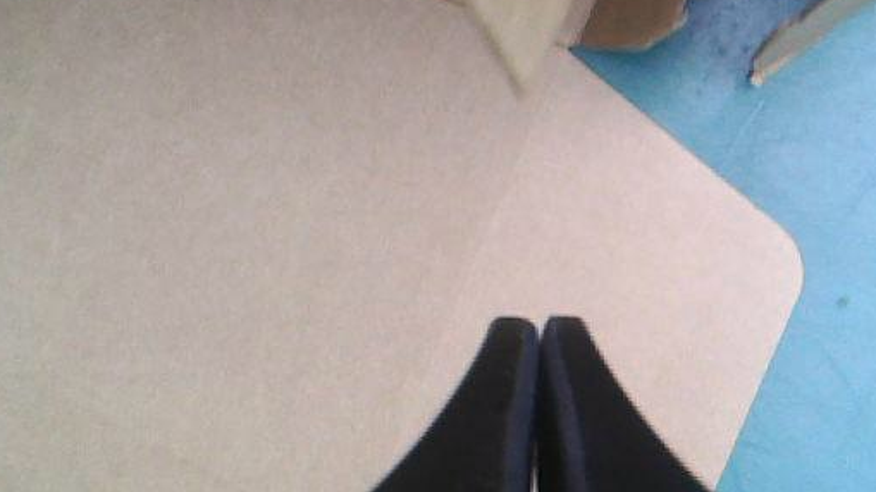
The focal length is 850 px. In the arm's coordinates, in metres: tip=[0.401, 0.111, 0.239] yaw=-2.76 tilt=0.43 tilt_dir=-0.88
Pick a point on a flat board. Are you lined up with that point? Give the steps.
Flat board: pixel (240, 214)
Going straight down, the gripper lands at: (597, 272)
Offset right in the picture ~ -0.127 m
Offset up in the picture ~ 0.016 m
Picture right, in the arm's axes = (cos(yaw), sin(yaw)) = (cos(-2.76), sin(-2.76)) = (-0.928, -0.372)
Picture up, in the arm's axes = (-sin(yaw), cos(yaw)) = (0.372, -0.928)
Move = offset right * picture right + offset up * picture up = -0.127 * (-0.928, -0.372) + 0.016 * (0.372, -0.928) = (0.124, 0.032) m
Goal = tip + move = (0.401, 0.111) + (0.124, 0.032) = (0.525, 0.143) m
Length of the move = sqrt(0.124**2 + 0.032**2) = 0.128 m
Lined up (within 0.02 m)? 0.128 >= 0.02, so no
